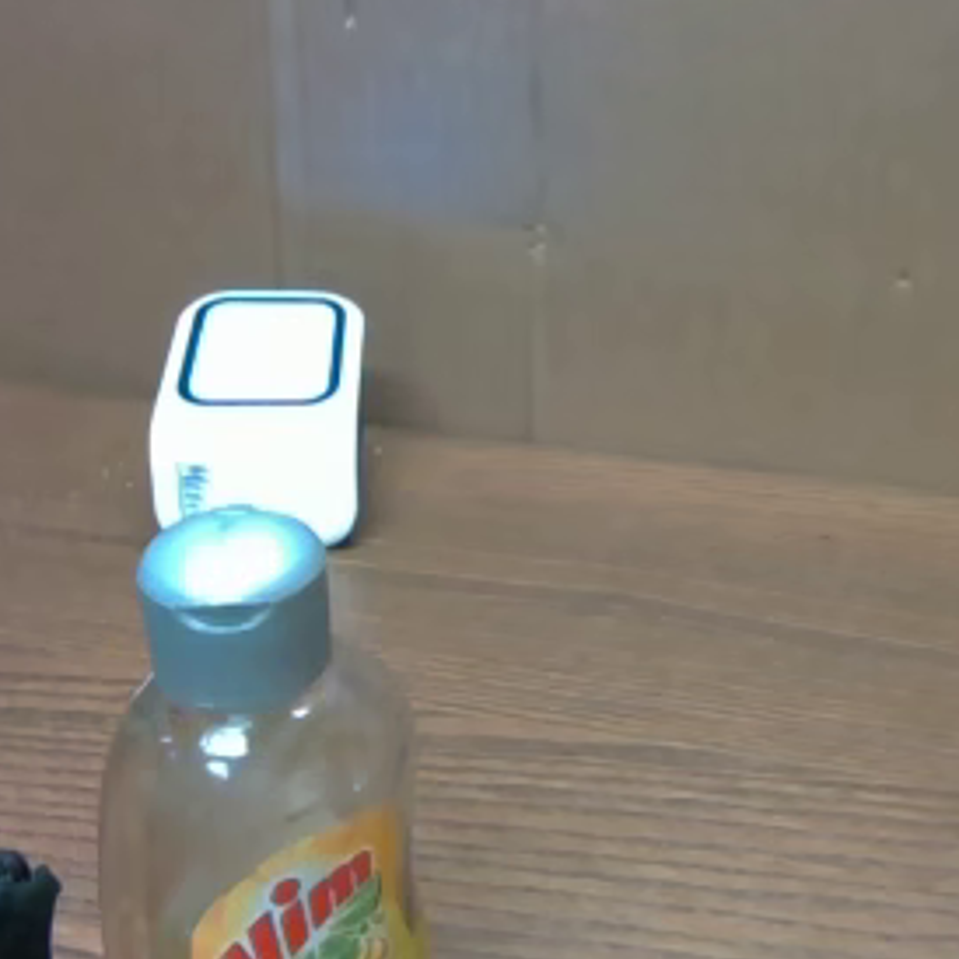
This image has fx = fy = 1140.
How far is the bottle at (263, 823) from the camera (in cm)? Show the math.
Real span ≈ 5.5 cm
Edge pixels: (102, 832), (406, 816)
Span in the image = √((406 − 102)² + (832 − 816)²) = 304 px
Depth = focal length × real span ÷ span in the image = 1140 × 5.5 ÷ 304 = 20.6 cm
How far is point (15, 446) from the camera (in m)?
0.61
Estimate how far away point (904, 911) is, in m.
0.35
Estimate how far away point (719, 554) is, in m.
0.55
